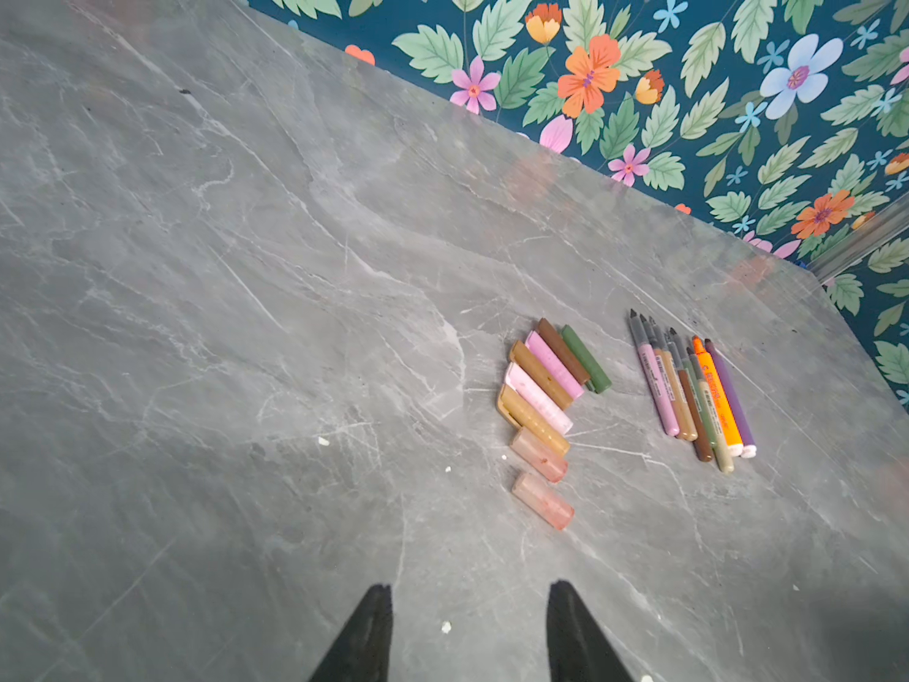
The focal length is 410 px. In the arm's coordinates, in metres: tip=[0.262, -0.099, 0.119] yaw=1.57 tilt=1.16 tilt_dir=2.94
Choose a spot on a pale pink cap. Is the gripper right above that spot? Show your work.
Pale pink cap: at (535, 343)
Spot straight below the gripper: (357, 657)
Gap right in the picture ~ 0.098 m
Gap up in the picture ~ 0.186 m
Picture right, in the arm's axes = (cos(yaw), sin(yaw)) = (cos(1.57), sin(1.57)) = (0.001, 1.000)
Picture up, in the arm's axes = (-sin(yaw), cos(yaw)) = (-1.000, 0.001)
Move = gap right * picture right + gap up * picture up = 0.098 * (0.001, 1.000) + 0.186 * (-1.000, 0.001) = (-0.186, 0.098) m
Goal = tip + move = (0.262, -0.099) + (-0.186, 0.098) = (0.076, -0.001) m
Length of the move = sqrt((-0.186)**2 + 0.098**2) = 0.210 m
Lined up (within 0.02 m)? 0.210 >= 0.02, so no
